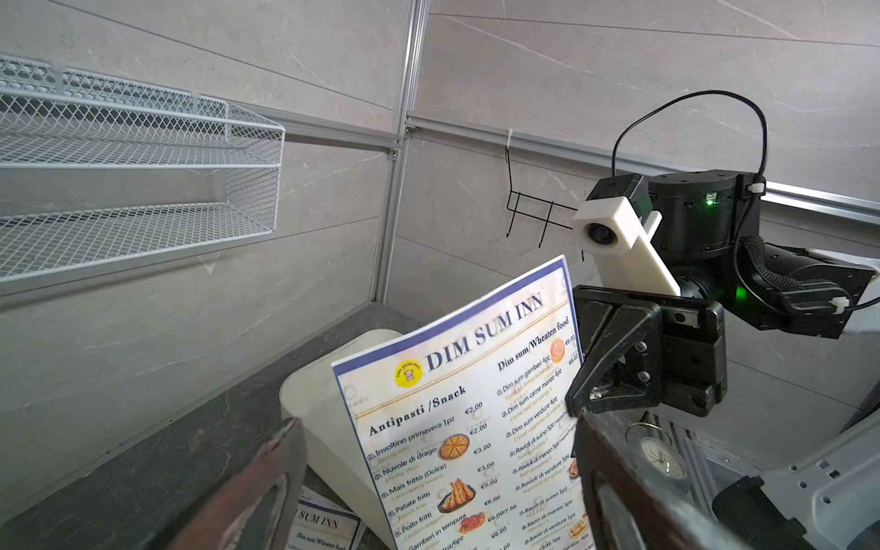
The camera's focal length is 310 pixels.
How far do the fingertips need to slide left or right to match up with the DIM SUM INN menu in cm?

right: 1.2 centimeters

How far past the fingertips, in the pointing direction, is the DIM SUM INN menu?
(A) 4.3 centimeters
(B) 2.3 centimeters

A

